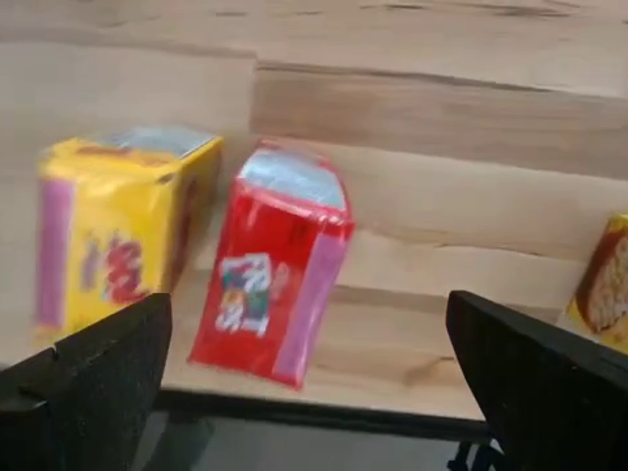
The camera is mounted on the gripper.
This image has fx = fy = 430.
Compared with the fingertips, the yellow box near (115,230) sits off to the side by 6.0 centimeters left.
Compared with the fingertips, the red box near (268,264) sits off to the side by 1.2 centimeters left.
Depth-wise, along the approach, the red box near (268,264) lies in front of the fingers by 2.9 centimeters.
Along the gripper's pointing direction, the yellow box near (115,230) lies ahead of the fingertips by 2.9 centimeters.
